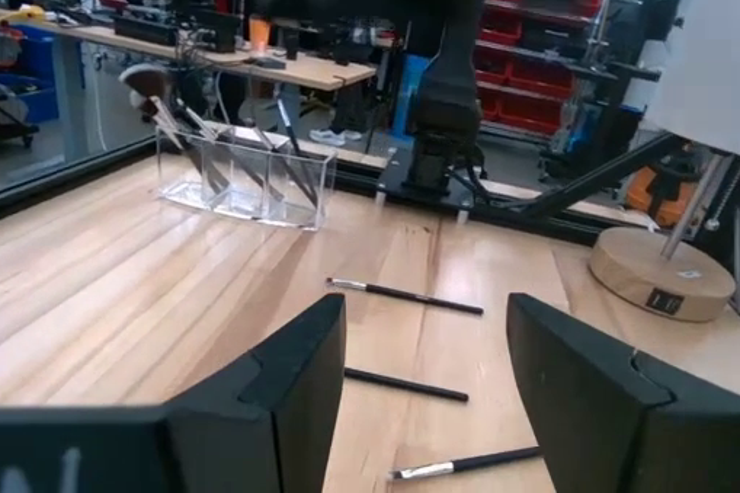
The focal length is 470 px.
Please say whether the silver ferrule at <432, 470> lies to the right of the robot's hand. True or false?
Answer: True
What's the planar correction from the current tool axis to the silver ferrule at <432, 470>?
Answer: 1.5 cm right, 15.5 cm down
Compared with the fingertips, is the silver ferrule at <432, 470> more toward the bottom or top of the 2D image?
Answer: Bottom
